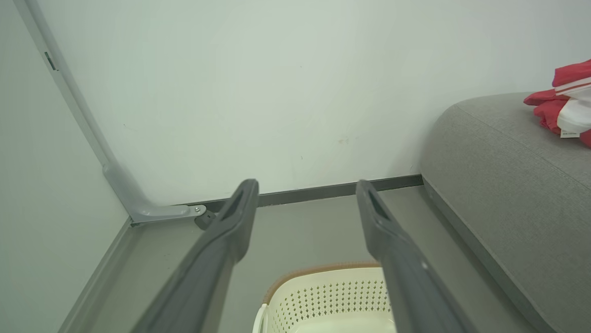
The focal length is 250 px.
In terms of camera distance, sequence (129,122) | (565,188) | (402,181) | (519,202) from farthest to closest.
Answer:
1. (402,181)
2. (129,122)
3. (519,202)
4. (565,188)

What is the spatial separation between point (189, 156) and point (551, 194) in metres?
0.81

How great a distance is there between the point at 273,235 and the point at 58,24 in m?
0.69

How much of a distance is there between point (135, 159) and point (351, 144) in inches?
24.59

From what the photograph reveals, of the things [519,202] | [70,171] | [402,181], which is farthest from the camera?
[402,181]

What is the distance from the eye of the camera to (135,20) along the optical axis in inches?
20.57

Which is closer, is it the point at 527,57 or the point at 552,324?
the point at 552,324

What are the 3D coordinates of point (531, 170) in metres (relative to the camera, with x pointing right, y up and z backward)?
(0.426, -0.007, -0.408)

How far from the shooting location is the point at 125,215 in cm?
72.2

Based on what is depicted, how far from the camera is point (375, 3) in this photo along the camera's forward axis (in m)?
0.55

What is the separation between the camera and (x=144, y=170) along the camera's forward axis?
72.6 centimetres

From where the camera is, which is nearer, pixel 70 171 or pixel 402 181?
pixel 70 171

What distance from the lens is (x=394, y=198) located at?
81.1cm

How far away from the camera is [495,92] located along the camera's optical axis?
0.69m

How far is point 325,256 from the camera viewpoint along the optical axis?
0.66 m

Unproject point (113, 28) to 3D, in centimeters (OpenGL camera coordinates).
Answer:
(-37.9, 28.8, -52.5)

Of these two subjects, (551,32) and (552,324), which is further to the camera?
(551,32)

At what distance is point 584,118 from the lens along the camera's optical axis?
1.158 feet

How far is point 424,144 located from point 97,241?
0.96 m

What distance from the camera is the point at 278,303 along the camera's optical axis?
1.473 ft

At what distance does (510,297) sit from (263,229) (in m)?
0.62

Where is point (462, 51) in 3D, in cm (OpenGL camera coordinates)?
(43.5, 29.9, -61.9)

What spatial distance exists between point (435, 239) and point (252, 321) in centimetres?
53.5
